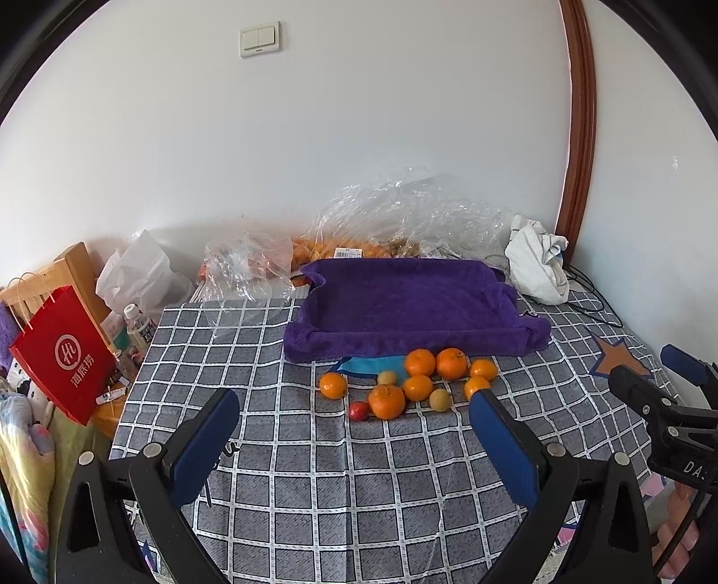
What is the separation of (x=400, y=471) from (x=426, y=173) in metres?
0.577

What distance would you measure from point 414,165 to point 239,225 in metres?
0.428

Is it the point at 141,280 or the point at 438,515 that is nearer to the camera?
the point at 438,515

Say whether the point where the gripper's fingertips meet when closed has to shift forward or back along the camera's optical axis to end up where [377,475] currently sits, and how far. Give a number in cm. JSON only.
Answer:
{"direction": "forward", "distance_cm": 10.6}

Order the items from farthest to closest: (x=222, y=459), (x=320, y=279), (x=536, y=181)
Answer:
(x=536, y=181), (x=320, y=279), (x=222, y=459)

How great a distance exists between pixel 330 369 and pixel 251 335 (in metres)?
0.143

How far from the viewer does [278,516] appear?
0.204 metres

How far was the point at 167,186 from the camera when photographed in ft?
1.677

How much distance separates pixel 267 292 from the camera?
0.461m

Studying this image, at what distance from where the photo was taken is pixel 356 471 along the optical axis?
242 millimetres

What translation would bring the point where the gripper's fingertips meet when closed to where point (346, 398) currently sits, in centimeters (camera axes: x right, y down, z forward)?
(-1.0, 6.8, 18.6)

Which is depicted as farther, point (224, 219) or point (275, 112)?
point (224, 219)

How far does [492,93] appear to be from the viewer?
16.93 inches

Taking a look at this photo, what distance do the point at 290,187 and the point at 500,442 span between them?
607mm

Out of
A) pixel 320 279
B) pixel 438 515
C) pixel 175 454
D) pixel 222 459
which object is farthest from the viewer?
pixel 320 279

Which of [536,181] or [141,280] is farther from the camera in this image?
[536,181]

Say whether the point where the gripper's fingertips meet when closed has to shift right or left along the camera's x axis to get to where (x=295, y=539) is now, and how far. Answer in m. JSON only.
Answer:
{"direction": "left", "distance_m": 0.055}

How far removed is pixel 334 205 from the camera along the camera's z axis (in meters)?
0.544

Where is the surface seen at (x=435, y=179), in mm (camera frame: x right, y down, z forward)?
(183, -303, 559)

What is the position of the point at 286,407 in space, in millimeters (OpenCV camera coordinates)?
(-80, 111, 301)

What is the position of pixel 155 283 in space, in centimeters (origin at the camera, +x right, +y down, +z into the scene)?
(-44.7, -6.3, 49.7)

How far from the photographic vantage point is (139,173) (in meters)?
0.473

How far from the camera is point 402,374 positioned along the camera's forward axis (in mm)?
344

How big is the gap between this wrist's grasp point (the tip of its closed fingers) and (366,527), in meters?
0.178

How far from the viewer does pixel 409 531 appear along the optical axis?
0.193 metres

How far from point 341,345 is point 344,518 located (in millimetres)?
213

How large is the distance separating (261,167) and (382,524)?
0.649 m
